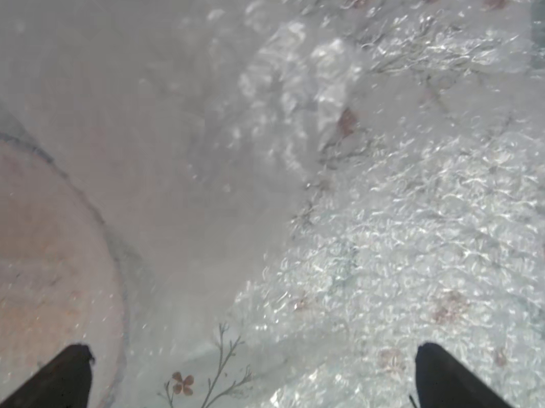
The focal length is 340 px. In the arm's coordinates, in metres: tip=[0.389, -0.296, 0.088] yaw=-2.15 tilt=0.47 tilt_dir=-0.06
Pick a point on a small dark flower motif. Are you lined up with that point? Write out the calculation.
Small dark flower motif: pixel (182, 387)
Going straight down, the gripper lands at: (300, 268)
Gap right in the picture ≈ -0.065 m
Gap up in the picture ≈ -0.069 m
Picture right, in the arm's axes = (cos(yaw), sin(yaw)) = (cos(-2.15), sin(-2.15)) = (-0.547, -0.837)
Picture up, in the arm's axes = (-sin(yaw), cos(yaw)) = (0.837, -0.547)
Move = gap right × picture right + gap up × picture up = -0.065 × (-0.547, -0.837) + (-0.069) × (0.837, -0.547) = (-0.022, 0.092) m
New position = tip + move = (0.389, -0.296) + (-0.022, 0.092) = (0.367, -0.204) m
Distance to move = √((-0.022)² + 0.092²) = 0.095 m
Lined up (within 0.02 m)? 0.095 ≥ 0.02, so no
